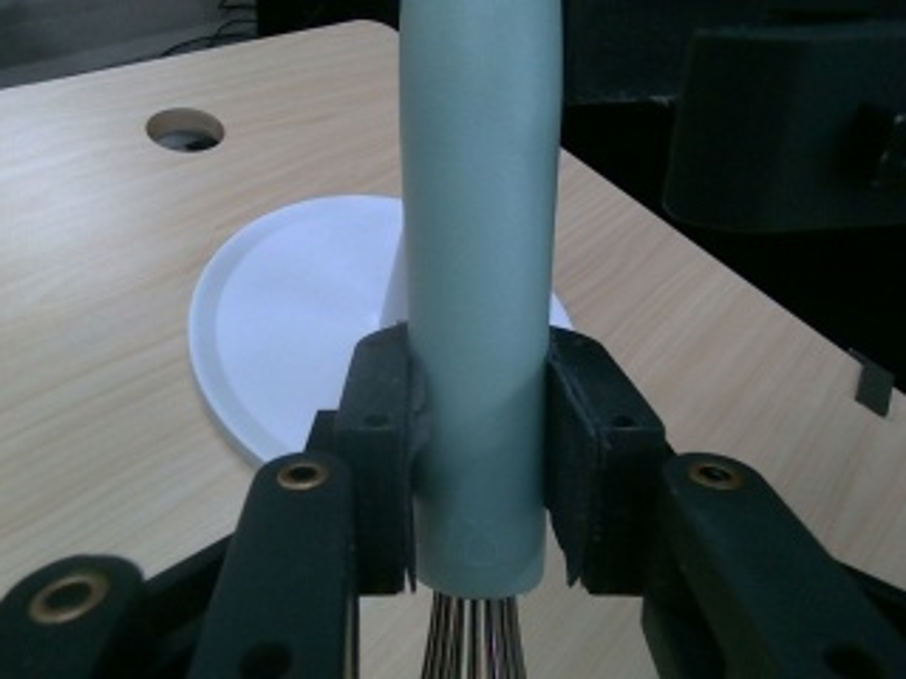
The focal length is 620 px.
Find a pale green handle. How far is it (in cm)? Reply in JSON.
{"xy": [479, 46], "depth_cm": 7.5}
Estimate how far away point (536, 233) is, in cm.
8.2
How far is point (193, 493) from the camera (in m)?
0.258
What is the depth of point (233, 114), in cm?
43.0
